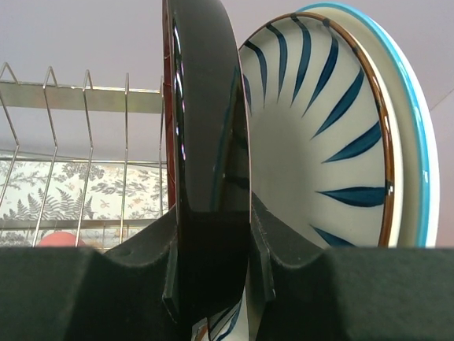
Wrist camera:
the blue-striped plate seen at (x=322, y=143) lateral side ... Right
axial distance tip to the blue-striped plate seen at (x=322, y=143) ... 1.9 cm
